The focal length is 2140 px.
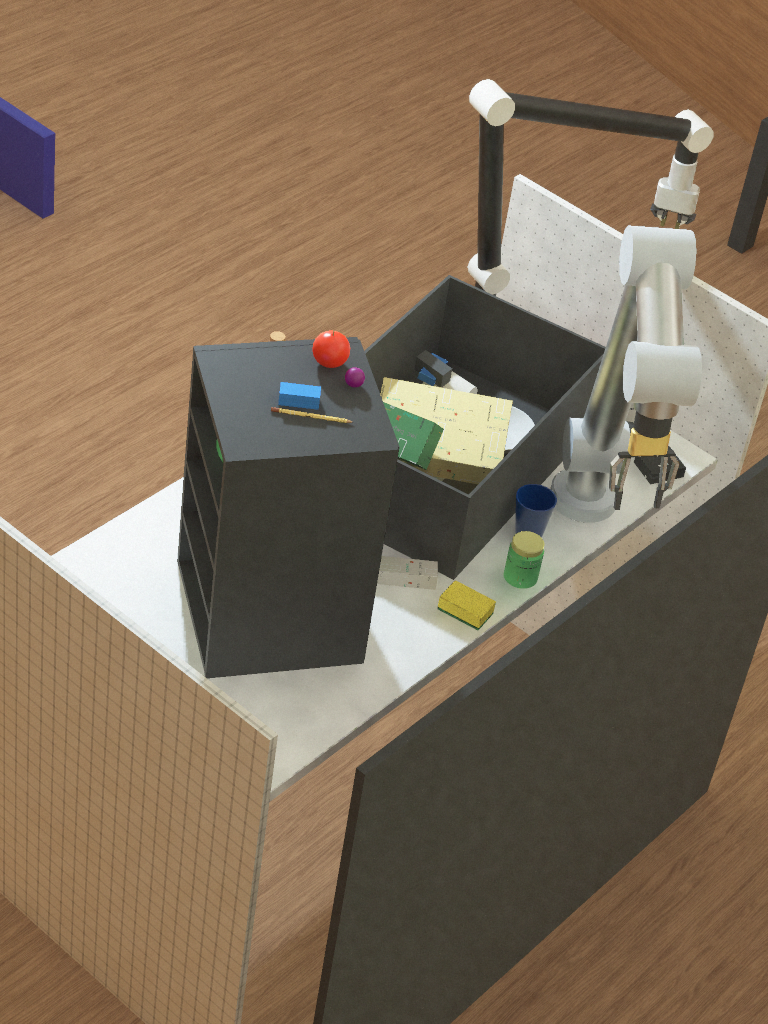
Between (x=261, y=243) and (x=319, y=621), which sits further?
(x=261, y=243)

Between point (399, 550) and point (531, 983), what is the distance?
3.518 feet

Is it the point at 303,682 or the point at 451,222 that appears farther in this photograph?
the point at 451,222

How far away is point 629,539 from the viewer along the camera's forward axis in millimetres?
5069

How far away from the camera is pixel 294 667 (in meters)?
4.016

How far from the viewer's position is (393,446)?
12.144ft

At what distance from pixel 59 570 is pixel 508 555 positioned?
0.899 meters

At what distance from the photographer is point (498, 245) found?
15.240 ft

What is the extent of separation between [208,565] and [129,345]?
227.8 centimetres

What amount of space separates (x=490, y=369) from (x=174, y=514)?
83.7 cm

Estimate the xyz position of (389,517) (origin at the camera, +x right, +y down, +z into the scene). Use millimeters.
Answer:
(11, 11, 4256)

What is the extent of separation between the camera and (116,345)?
615.1 centimetres

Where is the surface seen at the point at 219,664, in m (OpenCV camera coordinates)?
(-0.304, 0.282, 3.961)

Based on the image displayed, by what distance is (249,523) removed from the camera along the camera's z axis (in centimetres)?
373.2

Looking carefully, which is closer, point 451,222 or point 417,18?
point 451,222

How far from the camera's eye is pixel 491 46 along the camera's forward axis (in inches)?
301.61

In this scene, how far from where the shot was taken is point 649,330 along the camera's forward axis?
3837mm
